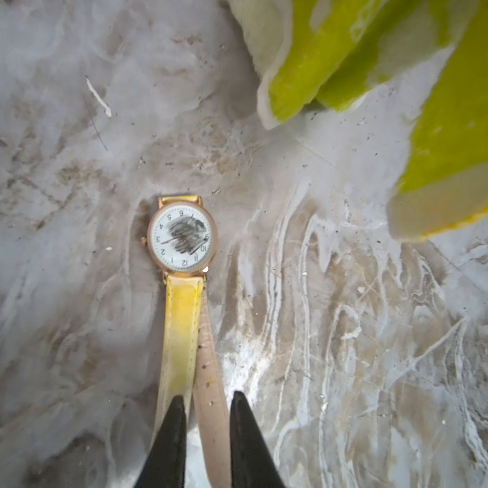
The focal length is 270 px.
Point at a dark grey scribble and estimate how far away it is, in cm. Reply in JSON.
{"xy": [188, 229], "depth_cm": 12.1}
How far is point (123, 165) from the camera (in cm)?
12.5
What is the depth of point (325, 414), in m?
0.142
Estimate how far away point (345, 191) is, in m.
0.164
